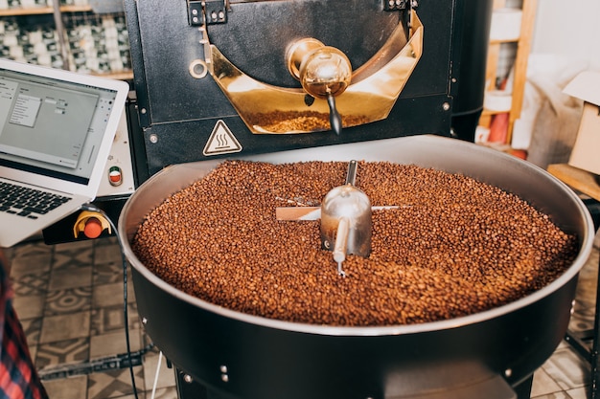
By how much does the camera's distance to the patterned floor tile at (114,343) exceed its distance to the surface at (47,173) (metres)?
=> 0.85 meters.
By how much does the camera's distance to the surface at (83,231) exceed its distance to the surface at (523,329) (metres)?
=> 0.50 meters.
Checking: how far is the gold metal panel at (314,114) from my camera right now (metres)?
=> 1.87 meters.
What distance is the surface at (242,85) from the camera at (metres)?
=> 1.81 meters.
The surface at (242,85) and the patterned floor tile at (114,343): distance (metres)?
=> 1.32 meters.
